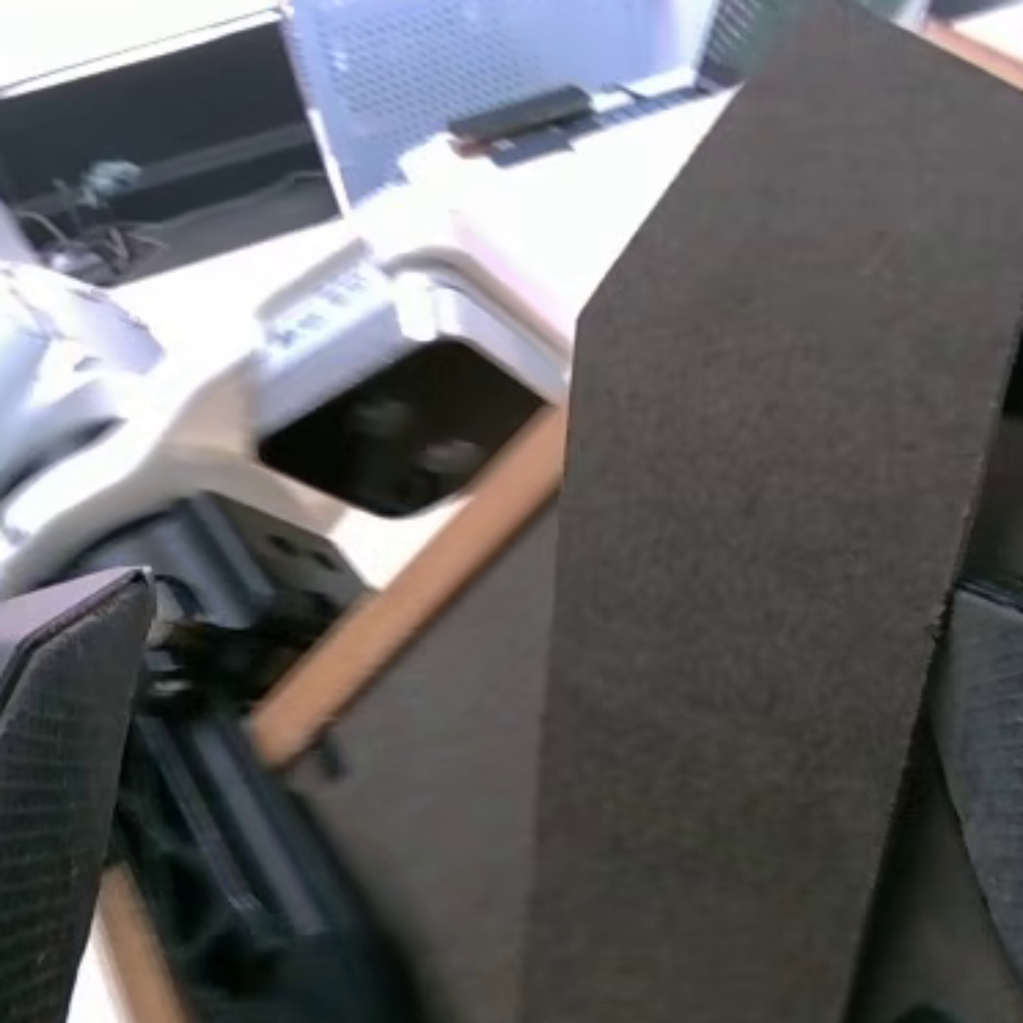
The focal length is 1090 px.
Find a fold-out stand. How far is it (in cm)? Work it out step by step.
Position in the image: (787, 548)
Opposite edges: (558, 536), (936, 634)
Size in the image = sqrt((936 - 558)^2 + (634 - 536)^2) = 390 px
True size ≈ 3.4 cm
Distance = focal length * true size / size in the image = 1090 * 3.4 / 390 = 9.5 cm
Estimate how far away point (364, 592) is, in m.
0.179
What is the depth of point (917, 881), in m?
0.097
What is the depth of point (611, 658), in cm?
10.2
